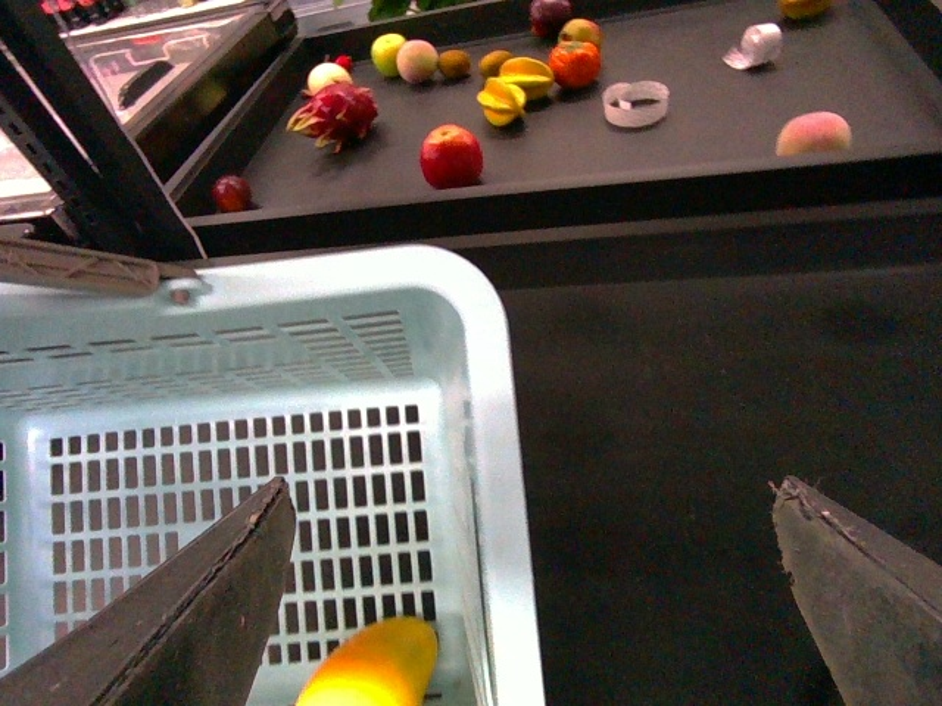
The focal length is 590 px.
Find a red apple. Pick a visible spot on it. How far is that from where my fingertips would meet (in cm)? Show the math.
Where the fingertips would meet: at (517, 491), depth ≈ 10.0 cm
Red apple: at (452, 155), depth ≈ 86.1 cm
Forward = object depth − fingertip depth = 86.1 − 10.0 = 76.1 cm
Right of the fingertips ≈ -3.6 cm
Down from the fingertips ≈ -32.4 cm
Distance = √(forward² + right² + down²) = √(76.1² + (-3.6)² + (-32.4)²) = 82.8 cm
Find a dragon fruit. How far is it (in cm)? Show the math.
Position in the image: (336, 111)
Edge pixels: (307, 99), (370, 129)
Size in pixels = √((370 − 307)² + (129 − 99)²) = 70 px
Real size ≈ 11.9 cm
Distance from the camera = focal length × real size / size in pixels = 590 × 11.9 / 70 = 100.3 cm
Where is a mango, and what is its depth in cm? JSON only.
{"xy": [370, 667], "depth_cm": 32.5}
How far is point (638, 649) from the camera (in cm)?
43.1
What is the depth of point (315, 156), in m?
1.054
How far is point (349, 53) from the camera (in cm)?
133.8
